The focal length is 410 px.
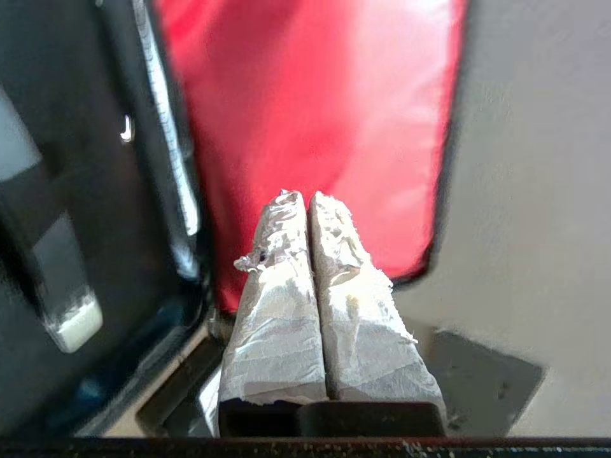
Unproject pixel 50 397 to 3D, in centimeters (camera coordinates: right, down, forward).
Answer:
(-14.4, 9.6, 21.8)

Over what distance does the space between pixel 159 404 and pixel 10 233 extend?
173 millimetres

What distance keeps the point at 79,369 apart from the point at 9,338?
0.056m

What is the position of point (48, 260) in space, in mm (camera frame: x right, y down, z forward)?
(-125, 15, 188)

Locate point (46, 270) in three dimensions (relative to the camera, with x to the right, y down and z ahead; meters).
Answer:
(-0.126, 0.020, 0.189)

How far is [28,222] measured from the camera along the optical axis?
172mm

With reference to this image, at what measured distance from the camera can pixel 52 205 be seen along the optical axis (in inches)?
7.15

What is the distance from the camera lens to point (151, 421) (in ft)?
0.919

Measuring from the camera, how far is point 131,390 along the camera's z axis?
269mm

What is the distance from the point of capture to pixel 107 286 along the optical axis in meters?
0.229

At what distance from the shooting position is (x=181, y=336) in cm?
29.6

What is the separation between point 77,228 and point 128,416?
0.152 metres

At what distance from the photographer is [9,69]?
0.496 ft

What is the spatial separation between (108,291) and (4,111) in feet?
0.381

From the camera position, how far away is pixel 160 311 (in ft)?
0.909

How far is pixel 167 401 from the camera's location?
28.7cm
